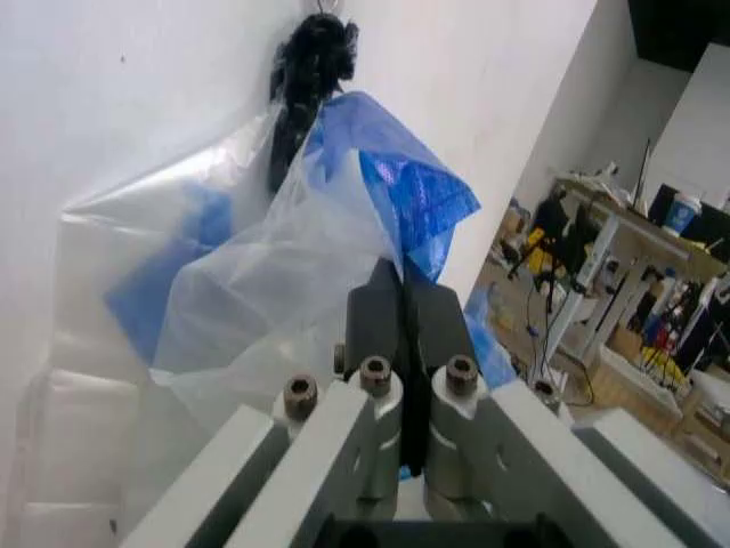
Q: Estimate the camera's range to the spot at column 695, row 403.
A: 2.06 metres
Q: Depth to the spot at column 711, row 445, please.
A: 2.02 metres
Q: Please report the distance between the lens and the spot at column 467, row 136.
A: 0.52 metres
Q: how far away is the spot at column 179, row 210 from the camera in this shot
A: 0.27 metres
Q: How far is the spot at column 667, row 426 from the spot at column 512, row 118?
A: 2.09 metres
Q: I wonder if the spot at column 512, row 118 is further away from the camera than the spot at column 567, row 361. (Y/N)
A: N
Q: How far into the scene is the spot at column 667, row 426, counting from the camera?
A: 1.95 metres
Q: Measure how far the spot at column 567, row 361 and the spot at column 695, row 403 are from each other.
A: 0.66 metres
